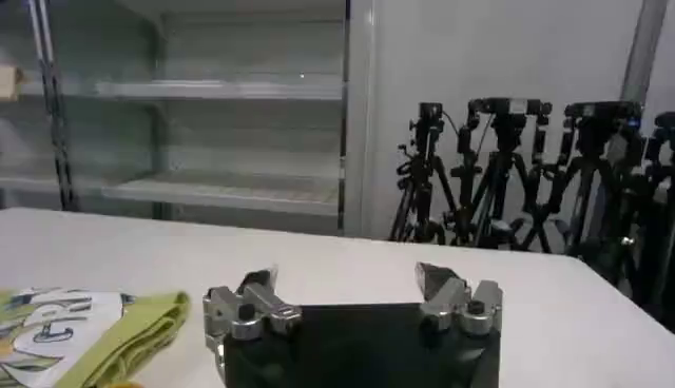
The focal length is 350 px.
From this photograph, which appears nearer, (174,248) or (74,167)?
(174,248)

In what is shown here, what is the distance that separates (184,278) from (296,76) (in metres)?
1.16

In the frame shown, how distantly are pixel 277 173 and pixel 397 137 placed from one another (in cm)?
55.1

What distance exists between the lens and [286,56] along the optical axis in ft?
4.76

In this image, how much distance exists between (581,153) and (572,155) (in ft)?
0.55

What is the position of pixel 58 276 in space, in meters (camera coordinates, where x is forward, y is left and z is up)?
(0.479, 0.393, -0.105)

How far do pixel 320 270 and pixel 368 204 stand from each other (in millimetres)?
1089

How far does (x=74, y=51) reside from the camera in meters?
1.16

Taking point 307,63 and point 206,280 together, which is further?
point 307,63

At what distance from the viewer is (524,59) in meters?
1.46

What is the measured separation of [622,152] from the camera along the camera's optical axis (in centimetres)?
108.2

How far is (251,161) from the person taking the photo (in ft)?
5.02

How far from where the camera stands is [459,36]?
1.47 m

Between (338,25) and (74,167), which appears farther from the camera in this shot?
(338,25)

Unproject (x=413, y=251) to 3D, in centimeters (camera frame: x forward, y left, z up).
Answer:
(60.6, -12.5, -8.8)

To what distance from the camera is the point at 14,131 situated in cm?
170.9

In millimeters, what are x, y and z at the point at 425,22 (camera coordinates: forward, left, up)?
(1475, -356, 756)

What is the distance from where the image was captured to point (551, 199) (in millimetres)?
1272

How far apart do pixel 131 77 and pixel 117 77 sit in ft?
0.28

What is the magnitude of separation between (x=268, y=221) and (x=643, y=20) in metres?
1.71

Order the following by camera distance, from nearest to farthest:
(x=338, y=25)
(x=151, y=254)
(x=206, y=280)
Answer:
1. (x=206, y=280)
2. (x=151, y=254)
3. (x=338, y=25)

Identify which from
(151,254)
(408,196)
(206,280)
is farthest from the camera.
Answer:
(408,196)

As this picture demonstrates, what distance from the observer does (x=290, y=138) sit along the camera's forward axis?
4.839 ft
